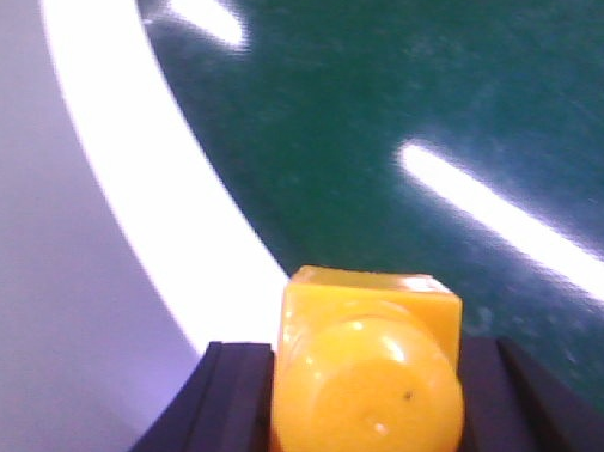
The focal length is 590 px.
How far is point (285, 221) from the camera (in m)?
0.379
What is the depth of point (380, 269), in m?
0.367
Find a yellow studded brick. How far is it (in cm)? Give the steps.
Location: (370, 407)
Opposite edges: (271, 398), (463, 408)
Apparent span = √((463 - 271)² + (408 - 398)²) = 192 px
Real span ≈ 3.0 cm
Depth = focal length × real span / apparent span = 590 × 3.0 / 192 = 9.2 cm
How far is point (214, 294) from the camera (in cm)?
34.2
